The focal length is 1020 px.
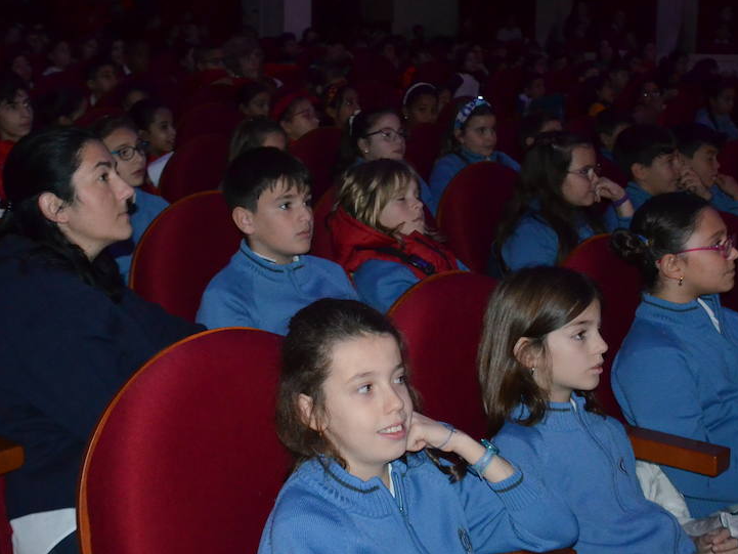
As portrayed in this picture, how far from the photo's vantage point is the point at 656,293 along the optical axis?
2164 mm

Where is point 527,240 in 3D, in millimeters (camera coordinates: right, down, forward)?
(484, -113, 3118)

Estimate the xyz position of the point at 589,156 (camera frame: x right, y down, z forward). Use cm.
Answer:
(69, -38, 320)

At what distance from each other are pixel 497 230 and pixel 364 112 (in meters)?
0.90

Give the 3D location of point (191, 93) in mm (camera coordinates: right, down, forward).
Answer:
(-1128, -1169, 6458)

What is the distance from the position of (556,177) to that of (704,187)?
111 cm

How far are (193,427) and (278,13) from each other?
1077 centimetres

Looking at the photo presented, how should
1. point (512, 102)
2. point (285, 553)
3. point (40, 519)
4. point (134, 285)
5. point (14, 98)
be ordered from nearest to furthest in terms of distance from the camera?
point (285, 553) → point (40, 519) → point (134, 285) → point (14, 98) → point (512, 102)

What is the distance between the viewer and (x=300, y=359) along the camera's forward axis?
1.38 meters

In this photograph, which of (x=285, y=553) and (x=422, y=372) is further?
(x=422, y=372)

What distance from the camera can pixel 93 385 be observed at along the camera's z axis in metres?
1.66

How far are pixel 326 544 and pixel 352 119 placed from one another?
2693 mm

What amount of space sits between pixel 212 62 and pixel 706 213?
18.5 feet

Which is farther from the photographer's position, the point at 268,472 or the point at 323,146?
the point at 323,146

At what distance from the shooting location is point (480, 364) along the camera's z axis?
1759 mm

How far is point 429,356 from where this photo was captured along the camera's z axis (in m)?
1.81

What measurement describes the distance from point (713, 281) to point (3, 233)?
4.61 feet

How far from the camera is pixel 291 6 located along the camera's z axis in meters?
11.5

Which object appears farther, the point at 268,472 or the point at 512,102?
the point at 512,102

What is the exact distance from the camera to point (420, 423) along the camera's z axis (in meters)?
1.44

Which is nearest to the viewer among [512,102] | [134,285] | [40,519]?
[40,519]

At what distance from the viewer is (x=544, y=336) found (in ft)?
5.60

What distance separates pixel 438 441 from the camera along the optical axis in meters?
1.44
